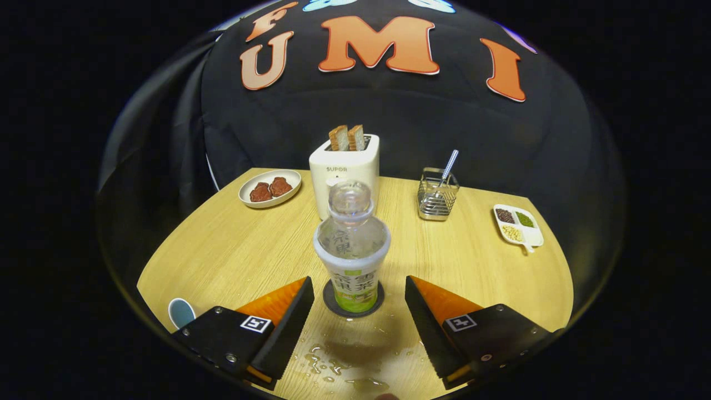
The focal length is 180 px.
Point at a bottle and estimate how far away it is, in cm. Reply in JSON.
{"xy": [352, 250], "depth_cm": 12.1}
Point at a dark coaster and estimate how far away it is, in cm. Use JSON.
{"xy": [331, 303], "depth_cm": 22.5}
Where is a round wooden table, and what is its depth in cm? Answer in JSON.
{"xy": [233, 250], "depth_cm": 31.7}
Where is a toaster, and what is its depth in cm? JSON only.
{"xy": [344, 172], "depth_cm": 28.6}
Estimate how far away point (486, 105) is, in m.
0.338
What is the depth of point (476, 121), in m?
0.383
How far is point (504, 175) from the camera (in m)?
0.452
